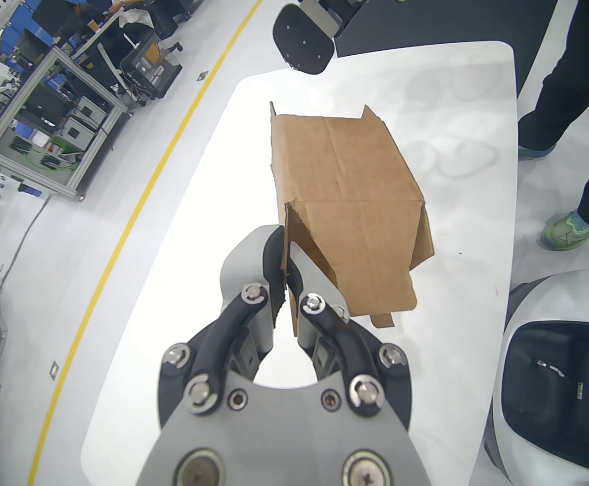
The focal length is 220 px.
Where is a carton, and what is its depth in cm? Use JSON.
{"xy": [350, 199], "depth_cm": 13.0}
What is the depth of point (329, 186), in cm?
13.5
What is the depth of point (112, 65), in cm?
208.1
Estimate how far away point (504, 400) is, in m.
0.485
